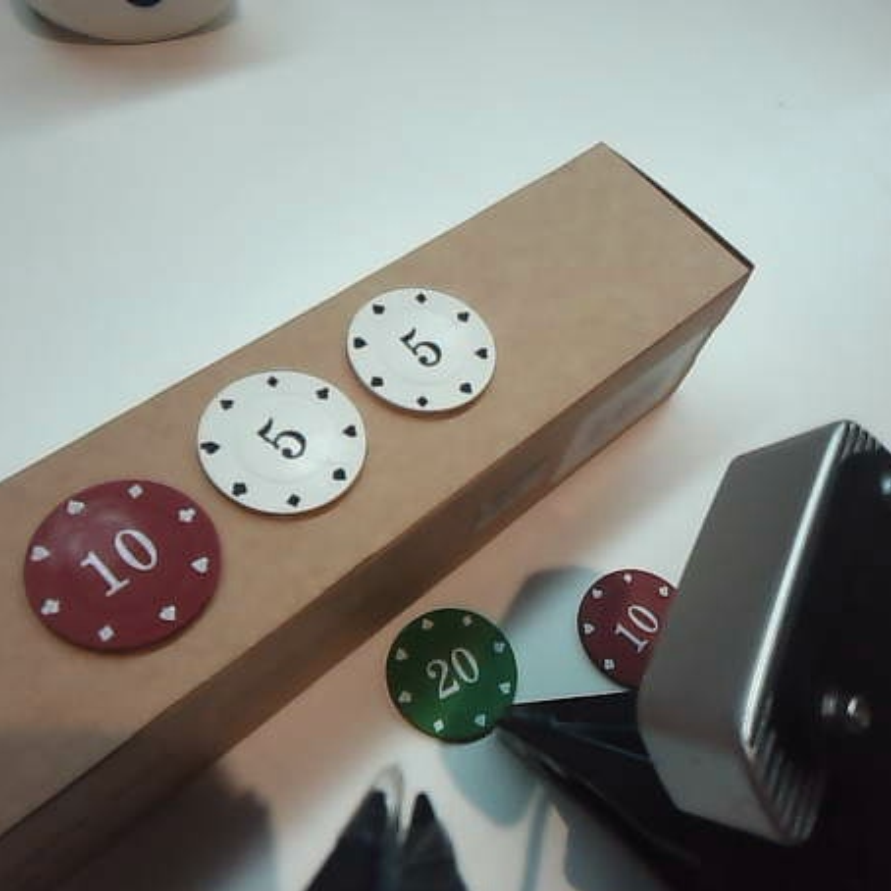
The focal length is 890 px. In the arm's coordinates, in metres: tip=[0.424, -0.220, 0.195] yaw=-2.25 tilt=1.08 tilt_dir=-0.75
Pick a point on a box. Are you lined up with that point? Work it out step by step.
Box: pixel (583, 256)
Where the gripper would land, going straight down: below the picture
Gap right in the picture ≈ 0.046 m
Gap up in the picture ≈ 0.174 m
Picture right, in the arm's axes = (cos(yaw), sin(yaw)) = (cos(-2.25), sin(-2.25)) = (-0.628, -0.778)
Picture up, in the arm's axes = (-sin(yaw), cos(yaw)) = (0.778, -0.628)
Move = gap right * picture right + gap up * picture up = 0.046 * (-0.628, -0.778) + 0.174 * (0.778, -0.628) = (0.106, -0.145) m
New position = tip + move = (0.424, -0.220) + (0.106, -0.145) = (0.530, -0.365) m
Length of the move = sqrt(0.106^2 + (-0.145)^2) = 0.180 m
Lined up (within 0.02 m)? 0.180 >= 0.02, so no
